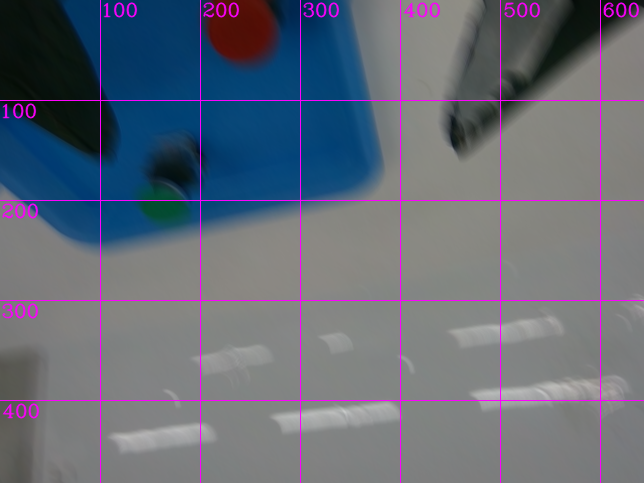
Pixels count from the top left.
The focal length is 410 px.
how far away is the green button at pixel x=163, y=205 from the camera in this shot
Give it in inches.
12.2 inches
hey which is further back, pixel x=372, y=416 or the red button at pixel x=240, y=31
pixel x=372, y=416
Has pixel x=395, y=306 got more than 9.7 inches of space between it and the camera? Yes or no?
yes
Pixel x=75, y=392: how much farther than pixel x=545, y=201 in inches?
9.0 inches
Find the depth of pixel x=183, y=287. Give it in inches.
21.3 inches
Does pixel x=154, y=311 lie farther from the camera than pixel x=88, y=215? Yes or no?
yes
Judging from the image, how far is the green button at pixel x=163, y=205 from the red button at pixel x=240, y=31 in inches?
5.9 inches
